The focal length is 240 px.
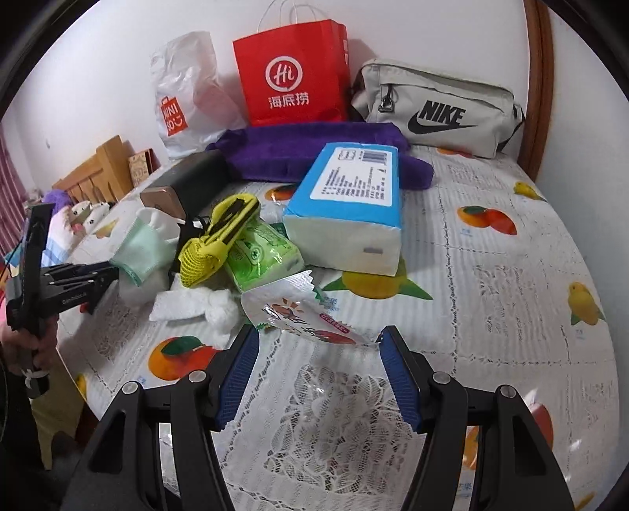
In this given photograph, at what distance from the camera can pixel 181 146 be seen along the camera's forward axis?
493 mm

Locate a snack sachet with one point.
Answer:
[299, 311]

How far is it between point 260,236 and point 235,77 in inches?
24.28

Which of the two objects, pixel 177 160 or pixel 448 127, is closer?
pixel 448 127

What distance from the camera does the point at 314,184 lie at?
19.8 centimetres

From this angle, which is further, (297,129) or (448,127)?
(297,129)

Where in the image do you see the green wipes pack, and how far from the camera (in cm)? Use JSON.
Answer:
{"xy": [263, 252], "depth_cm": 17.7}

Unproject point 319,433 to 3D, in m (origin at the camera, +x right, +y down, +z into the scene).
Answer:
(0.000, 0.097, 0.117)

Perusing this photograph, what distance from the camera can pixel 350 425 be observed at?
0.12 metres

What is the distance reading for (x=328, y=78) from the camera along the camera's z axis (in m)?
0.38

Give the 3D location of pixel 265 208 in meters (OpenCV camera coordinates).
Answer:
(-0.066, -0.072, 0.287)

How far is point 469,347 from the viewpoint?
14.2 cm

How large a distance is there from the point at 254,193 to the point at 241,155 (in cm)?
18.0

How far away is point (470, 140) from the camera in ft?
1.18

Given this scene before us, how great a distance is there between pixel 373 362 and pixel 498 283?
0.450 feet

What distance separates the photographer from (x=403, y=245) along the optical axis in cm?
22.1

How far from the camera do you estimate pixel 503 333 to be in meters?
0.14

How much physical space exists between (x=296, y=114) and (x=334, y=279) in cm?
42.8

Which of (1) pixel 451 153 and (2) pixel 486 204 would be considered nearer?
(2) pixel 486 204
